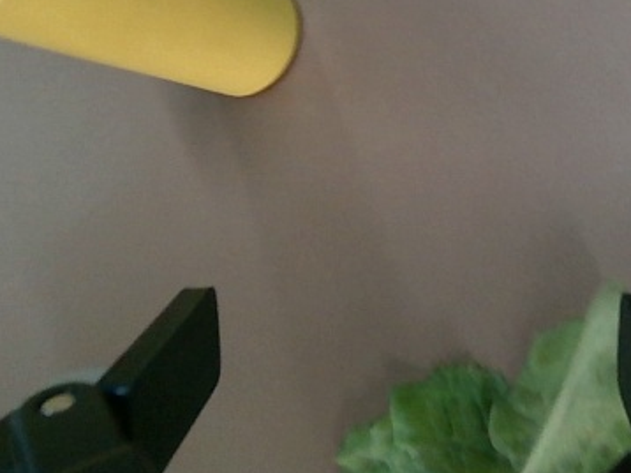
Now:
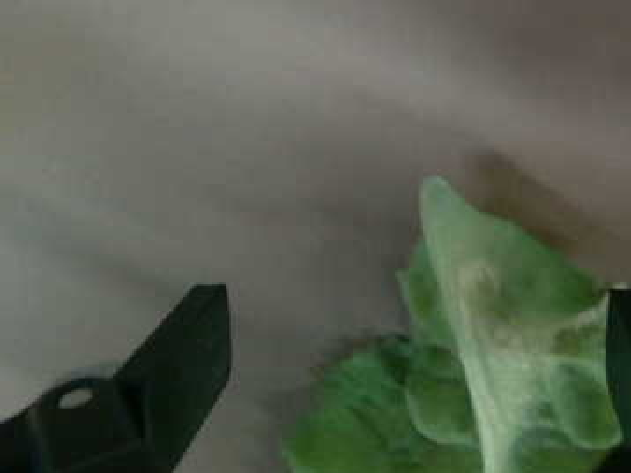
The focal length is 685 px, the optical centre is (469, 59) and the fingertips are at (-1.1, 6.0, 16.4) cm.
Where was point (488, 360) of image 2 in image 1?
[574, 403]
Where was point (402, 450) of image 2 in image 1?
[457, 446]
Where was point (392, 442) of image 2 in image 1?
[455, 434]
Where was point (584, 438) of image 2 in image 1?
out of view
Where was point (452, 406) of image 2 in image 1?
[516, 433]
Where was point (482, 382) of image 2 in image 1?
[560, 416]
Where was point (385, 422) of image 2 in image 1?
[457, 419]
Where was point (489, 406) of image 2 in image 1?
[553, 433]
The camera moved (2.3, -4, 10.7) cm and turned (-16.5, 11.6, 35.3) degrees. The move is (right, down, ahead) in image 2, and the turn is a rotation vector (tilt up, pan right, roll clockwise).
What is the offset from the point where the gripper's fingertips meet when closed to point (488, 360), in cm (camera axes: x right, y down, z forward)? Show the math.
Match in image 1: (574, 403)
Lens distortion: small
Corrected for the turn = (574, 403) rotated by (16.5, -11.6, -35.3) degrees = (543, 117)
Disparity in y = 117 − 360 = -243 px
Pixels from centre = 117 − 59 = 58 px
Depth = (focal length × move down − pixels from centre × move ahead) ÷ disparity = (685 × (-4) − 58 × 10.7) ÷ (-243) = (-2740 − 620.6) ÷ (-243) = -3360.6 ÷ (-243) = 13.8 cm
Right of the camera = (x − centre x) × depth ÷ focal length = (488 − 469) × 13.8 ÷ 685 = 0.4 cm
Down from the camera = (y − centre y) × depth ÷ focal length = (360 − 59) × 13.8 ÷ 685 = 6.1 cm
From the fingertips = (right, down, depth) − fingertips = (0.4, 6.1, 13.8) − (-1.1, 6.0, 16.4) = (1.5, 0.1, -2.6) cm
Between the fingers? maybe
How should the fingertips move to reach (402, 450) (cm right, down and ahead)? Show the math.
Match in image 1: (457, 446)
Lens distortion: small
Corrected for the turn = (457, 446) rotated by (16.5, -11.6, -35.3) degrees = (481, 209)
Disparity in y = 209 − 450 = -241 px
Pixels from centre = 209 − 59 = 150 px
Depth = (focal length × move down − pixels from centre × move ahead) ÷ disparity = (685 × (-4) − 150 × 10.7) ÷ (-241) = (-2740 − 1605) ÷ (-241) = -4345 ÷ (-241) = 18.0 cm
Right of the camera = (x − centre x) × depth ÷ focal length = (402 − 469) × 18.0 ÷ 685 = -1.8 cm
Down from the camera = (y − centre y) × depth ÷ focal length = (450 − 59) × 18.0 ÷ 685 = 10.3 cm
From the fingertips = (right, down, depth) − fingertips = (-1.8, 10.3, 18.0) − (-1.1, 6.0, 16.4) = (-0.7, 4.3, 1.6) cm
Between the fingers? no
